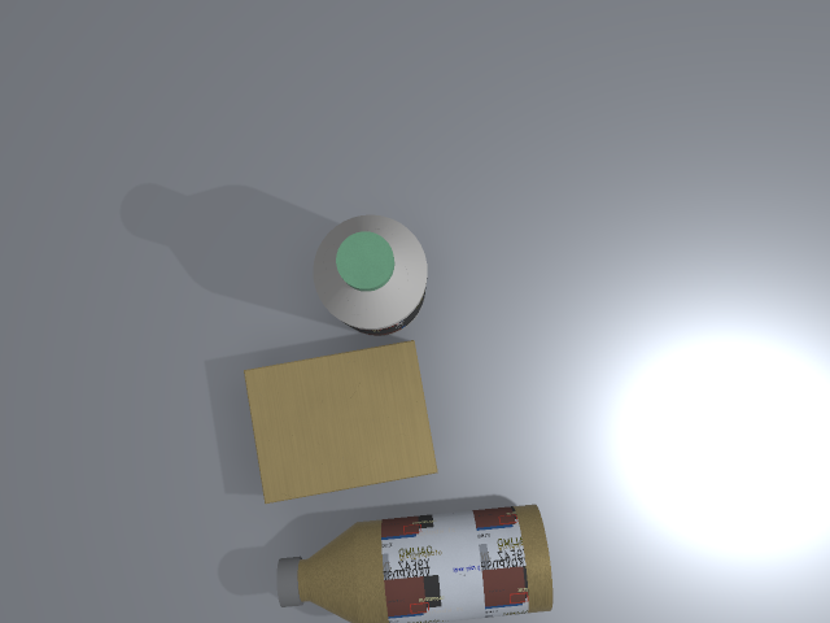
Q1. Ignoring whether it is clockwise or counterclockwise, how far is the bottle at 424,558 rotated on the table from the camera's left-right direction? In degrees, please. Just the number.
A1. 6

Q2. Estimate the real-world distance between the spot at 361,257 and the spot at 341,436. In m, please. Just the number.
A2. 0.152

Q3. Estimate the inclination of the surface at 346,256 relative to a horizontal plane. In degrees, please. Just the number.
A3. 0

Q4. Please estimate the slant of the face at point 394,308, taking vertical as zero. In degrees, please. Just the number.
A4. 35

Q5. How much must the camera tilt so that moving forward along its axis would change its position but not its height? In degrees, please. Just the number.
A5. 86

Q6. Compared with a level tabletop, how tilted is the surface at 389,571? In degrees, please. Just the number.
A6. 15

